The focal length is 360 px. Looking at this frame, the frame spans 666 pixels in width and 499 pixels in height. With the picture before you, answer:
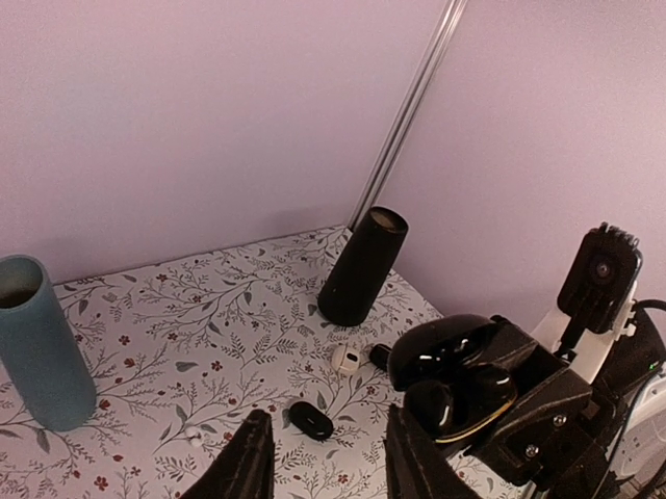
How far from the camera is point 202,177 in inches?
21.64

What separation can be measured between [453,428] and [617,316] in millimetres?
121

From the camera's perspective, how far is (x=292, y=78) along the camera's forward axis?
1.781 feet

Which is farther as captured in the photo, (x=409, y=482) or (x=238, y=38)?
(x=238, y=38)

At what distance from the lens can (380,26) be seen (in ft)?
1.892

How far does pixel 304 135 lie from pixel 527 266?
51.6 centimetres

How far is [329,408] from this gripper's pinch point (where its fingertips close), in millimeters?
432

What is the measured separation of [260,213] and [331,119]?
233 millimetres

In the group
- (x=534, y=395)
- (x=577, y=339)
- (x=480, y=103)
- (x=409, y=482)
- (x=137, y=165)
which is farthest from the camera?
(x=480, y=103)

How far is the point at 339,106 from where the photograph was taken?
65.3 cm

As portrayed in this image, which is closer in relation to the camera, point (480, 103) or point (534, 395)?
point (534, 395)

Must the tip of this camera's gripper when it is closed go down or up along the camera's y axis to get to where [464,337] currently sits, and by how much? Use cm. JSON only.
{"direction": "up", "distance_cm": 1.9}

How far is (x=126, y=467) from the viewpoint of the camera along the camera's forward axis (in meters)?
0.308

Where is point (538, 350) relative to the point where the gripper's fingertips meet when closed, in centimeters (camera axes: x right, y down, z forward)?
(11.1, 0.5, 6.8)

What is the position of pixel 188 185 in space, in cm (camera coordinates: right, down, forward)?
(-22.9, -9.6, 54.2)

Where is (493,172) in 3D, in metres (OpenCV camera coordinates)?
(0.340, -0.150, 0.673)

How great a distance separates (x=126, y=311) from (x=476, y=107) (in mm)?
761

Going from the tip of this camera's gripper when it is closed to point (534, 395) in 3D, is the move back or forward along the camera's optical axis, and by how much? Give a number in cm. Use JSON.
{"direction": "forward", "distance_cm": 3.0}

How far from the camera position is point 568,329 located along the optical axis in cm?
16.4

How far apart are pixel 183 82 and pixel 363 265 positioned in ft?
1.265

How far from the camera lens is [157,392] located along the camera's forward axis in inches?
15.89

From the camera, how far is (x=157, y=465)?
1.076 feet

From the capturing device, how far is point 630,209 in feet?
1.580

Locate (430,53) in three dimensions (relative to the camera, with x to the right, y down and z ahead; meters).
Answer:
(0.225, -0.427, 0.695)

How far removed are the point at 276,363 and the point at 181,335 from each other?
150 millimetres

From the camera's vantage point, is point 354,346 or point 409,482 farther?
point 354,346

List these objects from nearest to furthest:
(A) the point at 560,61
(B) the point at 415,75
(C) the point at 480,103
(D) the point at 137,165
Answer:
(D) the point at 137,165, (A) the point at 560,61, (C) the point at 480,103, (B) the point at 415,75
